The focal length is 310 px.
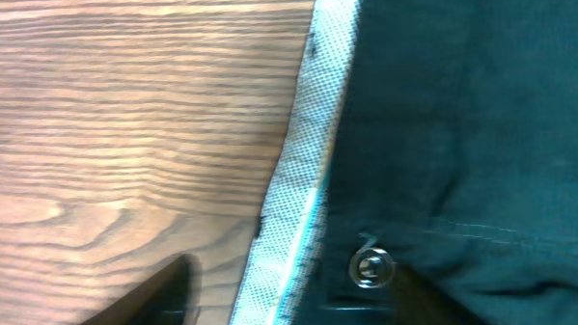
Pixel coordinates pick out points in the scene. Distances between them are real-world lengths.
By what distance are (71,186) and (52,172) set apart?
1.3cm

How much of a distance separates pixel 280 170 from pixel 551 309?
0.13 metres

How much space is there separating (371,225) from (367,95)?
5.6 cm

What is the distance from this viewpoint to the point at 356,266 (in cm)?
13.9

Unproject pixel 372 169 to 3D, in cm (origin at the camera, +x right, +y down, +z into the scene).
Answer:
(3.6, 0.3, 13.3)

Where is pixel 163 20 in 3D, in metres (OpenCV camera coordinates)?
(-0.055, -0.062, 0.138)

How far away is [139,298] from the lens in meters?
0.07

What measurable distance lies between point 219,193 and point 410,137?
0.09 metres

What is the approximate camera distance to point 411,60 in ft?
0.40

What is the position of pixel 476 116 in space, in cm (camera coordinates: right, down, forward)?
(7.4, -1.8, 12.2)

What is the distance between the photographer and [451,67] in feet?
0.40

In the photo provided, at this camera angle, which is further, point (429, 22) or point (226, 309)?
point (226, 309)

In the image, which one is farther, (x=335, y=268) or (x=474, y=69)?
(x=335, y=268)

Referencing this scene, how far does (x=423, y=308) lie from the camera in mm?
77

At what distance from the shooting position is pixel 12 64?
0.16 meters

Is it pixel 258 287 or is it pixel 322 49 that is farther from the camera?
pixel 258 287

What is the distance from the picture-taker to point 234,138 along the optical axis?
14.1 centimetres

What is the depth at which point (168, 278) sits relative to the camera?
0.271ft

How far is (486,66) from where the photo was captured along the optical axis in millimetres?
118

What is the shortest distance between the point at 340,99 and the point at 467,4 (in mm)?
59

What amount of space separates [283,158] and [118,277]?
0.11m
